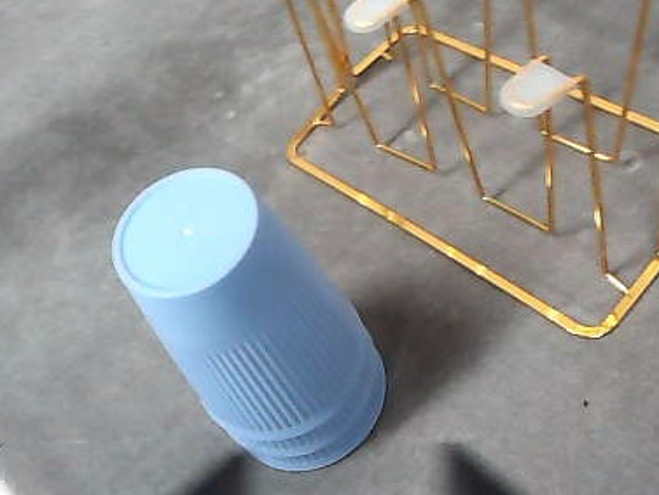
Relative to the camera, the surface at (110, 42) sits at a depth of 61.5 centimetres.
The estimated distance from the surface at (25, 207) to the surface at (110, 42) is 15.5 centimetres.
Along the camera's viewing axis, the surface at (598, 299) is 38.5 centimetres out.
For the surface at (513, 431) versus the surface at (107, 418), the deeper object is the surface at (107, 418).
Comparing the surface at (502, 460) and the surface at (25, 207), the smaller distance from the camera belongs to the surface at (502, 460).
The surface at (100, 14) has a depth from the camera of 63.8 centimetres.
